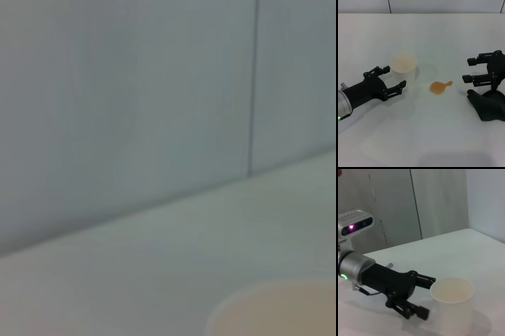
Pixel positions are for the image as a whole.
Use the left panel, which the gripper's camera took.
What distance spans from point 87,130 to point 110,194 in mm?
56

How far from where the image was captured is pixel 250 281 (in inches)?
16.37

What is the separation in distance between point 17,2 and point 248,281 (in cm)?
22.5

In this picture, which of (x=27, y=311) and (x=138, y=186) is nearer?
(x=27, y=311)

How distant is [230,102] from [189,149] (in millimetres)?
59

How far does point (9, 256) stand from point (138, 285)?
9.5 centimetres

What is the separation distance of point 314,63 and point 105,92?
257 mm

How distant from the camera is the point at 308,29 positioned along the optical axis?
0.64 m

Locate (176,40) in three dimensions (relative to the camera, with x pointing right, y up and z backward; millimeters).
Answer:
(6, 99, -522)

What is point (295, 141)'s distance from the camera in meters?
0.66

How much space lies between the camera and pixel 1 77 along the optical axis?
1.403 feet

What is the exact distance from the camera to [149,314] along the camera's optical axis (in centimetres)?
37.5

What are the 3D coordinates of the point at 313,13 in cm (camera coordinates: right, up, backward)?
(13.7, 14.6, -63.6)

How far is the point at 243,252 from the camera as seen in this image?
45.6 centimetres

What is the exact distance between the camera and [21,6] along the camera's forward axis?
0.43 m

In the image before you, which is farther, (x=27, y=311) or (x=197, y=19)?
(x=197, y=19)

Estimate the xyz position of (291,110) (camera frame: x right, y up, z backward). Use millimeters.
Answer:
(118, 56, -645)

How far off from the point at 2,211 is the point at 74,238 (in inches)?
2.18

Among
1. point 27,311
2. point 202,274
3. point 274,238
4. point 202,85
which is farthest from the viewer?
point 202,85

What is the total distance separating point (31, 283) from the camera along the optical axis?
0.41 metres

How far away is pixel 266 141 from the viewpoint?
2.062 feet

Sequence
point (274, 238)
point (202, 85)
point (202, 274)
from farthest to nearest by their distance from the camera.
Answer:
point (202, 85), point (274, 238), point (202, 274)

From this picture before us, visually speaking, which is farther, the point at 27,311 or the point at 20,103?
the point at 20,103
